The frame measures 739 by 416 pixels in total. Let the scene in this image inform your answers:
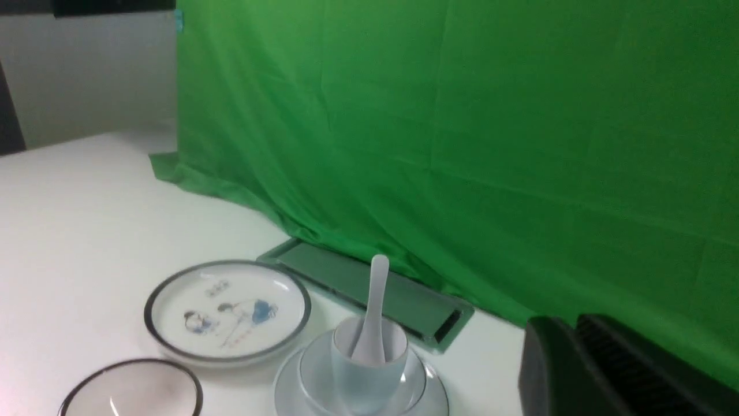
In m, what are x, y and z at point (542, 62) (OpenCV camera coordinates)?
(0.182, -0.174, 0.589)

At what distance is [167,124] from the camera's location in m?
1.165

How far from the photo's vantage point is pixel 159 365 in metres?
0.499

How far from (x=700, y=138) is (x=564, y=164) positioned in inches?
5.38

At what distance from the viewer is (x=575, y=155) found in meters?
0.602

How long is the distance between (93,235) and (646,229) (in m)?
0.717

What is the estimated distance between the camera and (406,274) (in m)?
0.758

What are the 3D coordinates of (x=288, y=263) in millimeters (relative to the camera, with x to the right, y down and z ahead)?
(-131, 66, 745)

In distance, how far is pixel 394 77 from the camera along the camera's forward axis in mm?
696

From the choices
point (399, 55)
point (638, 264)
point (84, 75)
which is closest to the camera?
point (638, 264)

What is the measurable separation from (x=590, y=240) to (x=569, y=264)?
0.042 meters

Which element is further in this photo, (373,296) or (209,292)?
(209,292)

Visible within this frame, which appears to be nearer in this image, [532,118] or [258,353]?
[258,353]

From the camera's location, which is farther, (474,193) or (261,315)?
(474,193)

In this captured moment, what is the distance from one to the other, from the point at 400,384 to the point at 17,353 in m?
0.392

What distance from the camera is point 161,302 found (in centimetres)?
61.0

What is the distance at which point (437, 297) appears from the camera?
2.361 feet

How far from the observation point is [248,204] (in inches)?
34.78

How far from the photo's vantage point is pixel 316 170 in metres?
0.810

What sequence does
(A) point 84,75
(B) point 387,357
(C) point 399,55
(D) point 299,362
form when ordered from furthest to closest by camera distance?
1. (A) point 84,75
2. (C) point 399,55
3. (D) point 299,362
4. (B) point 387,357

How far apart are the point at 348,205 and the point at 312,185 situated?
0.233 ft

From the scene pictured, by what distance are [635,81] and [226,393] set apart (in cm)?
52.6

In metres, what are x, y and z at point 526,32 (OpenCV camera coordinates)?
(0.164, -0.208, 0.588)
